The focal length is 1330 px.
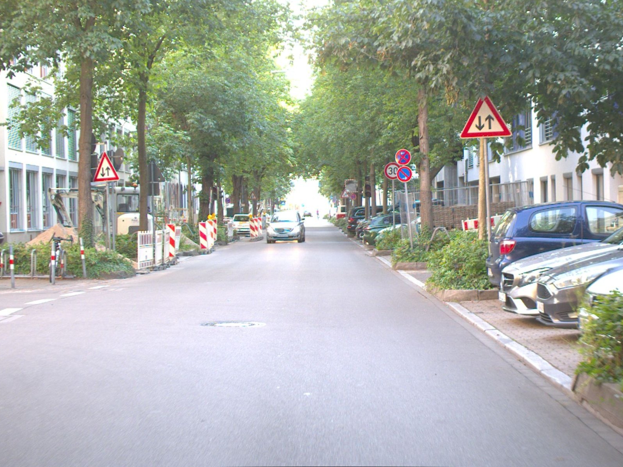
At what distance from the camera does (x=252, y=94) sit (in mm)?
57377

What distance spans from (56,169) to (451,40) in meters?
37.3

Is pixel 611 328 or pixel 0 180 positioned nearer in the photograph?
pixel 611 328

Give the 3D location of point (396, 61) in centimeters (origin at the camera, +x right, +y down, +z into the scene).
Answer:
(146, -292, 2279)

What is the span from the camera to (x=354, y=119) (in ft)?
177

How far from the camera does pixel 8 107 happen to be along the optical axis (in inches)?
1970

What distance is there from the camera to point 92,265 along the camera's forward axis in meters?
32.0

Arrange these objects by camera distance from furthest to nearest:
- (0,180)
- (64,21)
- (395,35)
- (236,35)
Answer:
(0,180)
(236,35)
(64,21)
(395,35)

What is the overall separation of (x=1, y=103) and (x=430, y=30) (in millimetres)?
31907

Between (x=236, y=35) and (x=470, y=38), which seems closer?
(x=470, y=38)

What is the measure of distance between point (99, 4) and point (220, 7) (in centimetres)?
485

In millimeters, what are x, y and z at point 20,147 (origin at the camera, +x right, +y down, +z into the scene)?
(-10972, -3213, 50368)

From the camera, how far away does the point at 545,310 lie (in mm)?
14868

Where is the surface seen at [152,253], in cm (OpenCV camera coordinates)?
(-419, 52, 3510)

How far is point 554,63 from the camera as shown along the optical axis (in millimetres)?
20601

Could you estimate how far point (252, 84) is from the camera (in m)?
58.9

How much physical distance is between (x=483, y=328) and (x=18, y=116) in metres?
36.2

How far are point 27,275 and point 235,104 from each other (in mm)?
26512

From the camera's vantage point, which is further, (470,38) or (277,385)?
(470,38)

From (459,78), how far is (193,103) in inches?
1514

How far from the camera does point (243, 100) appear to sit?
187 ft

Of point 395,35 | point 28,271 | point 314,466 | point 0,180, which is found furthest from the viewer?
point 0,180

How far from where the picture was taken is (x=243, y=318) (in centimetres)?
1756
